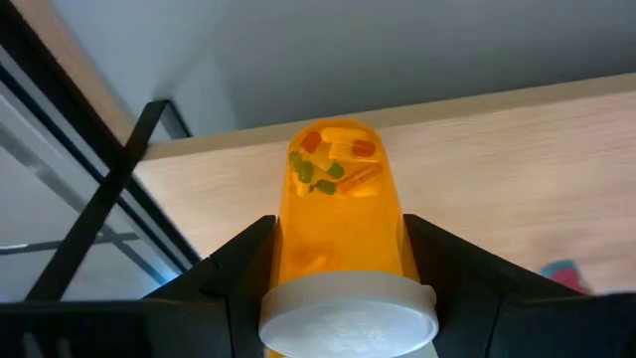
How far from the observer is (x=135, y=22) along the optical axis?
0.471ft

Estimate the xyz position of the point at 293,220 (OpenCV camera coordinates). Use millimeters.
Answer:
(-6, 12, 91)

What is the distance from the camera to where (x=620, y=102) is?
0.418ft

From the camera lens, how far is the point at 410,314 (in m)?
0.071

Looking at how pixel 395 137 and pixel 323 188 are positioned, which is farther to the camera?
pixel 395 137

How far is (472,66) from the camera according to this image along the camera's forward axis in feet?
0.531

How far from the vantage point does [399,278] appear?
7.1 cm

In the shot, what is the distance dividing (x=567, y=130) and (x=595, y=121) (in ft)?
0.034

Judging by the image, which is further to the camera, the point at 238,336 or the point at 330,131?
the point at 330,131

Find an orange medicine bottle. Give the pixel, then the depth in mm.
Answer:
(340, 224), 85 mm

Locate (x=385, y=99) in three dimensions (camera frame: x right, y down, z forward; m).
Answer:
(0.037, -0.042, 0.175)

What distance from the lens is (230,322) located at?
0.207 ft

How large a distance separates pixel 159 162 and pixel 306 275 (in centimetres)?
10.3

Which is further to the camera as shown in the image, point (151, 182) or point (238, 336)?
point (151, 182)

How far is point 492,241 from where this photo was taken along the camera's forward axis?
197 mm

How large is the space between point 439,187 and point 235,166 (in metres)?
0.100

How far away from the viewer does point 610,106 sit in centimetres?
12.9

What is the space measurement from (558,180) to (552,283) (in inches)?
4.83
